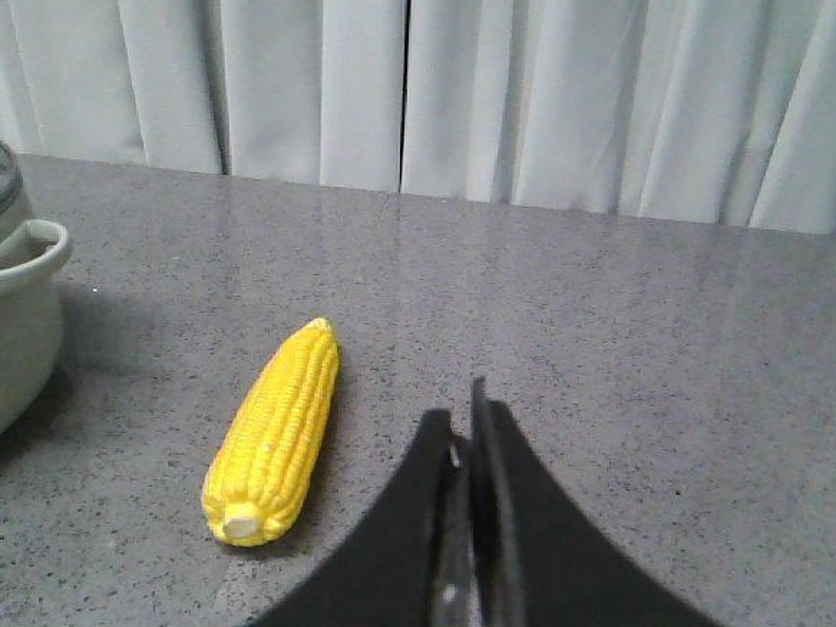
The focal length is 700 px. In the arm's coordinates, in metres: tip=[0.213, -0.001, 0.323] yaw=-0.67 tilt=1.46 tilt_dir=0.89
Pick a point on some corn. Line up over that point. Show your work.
Corn: at (255, 484)
Where the gripper would land: below the image
Error right in the image ≈ -0.091 m
Error up in the image ≈ 0.166 m
Image right, in the arm's axes = (cos(yaw), sin(yaw)) = (cos(-0.67), sin(-0.67)) = (0.784, -0.621)
Image up, in the arm's axes = (-sin(yaw), cos(yaw)) = (0.621, 0.784)
Move = error right × image right + error up × image up = -0.091 × (0.784, -0.621) + 0.166 × (0.621, 0.784) = (0.032, 0.187) m
New position = tip + move = (0.213, -0.001) + (0.032, 0.187) = (0.245, 0.186) m
Distance to move = √(0.032² + 0.187²) = 0.190 m
Lined up before the move (within 0.02 m)? 0.190 ≥ 0.02, so no
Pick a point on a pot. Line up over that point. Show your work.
Pot: at (33, 246)
Where the gripper would land: below the image
Error right in the image ≈ -0.229 m
Error up in the image ≈ 0.260 m
Image right, in the arm's axes = (cos(yaw), sin(yaw)) = (cos(-0.67), sin(-0.67)) = (0.784, -0.621)
Image up, in the arm's axes = (-sin(yaw), cos(yaw)) = (0.621, 0.784)
Move = error right × image right + error up × image up = -0.229 × (0.784, -0.621) + 0.260 × (0.621, 0.784) = (-0.018, 0.346) m
New position = tip + move = (0.213, -0.001) + (-0.018, 0.346) = (0.195, 0.345) m
Distance to move = √((-0.018)² + 0.346²) = 0.346 m
Lined up before the move (within 0.02 m)? 0.346 ≥ 0.02, so no
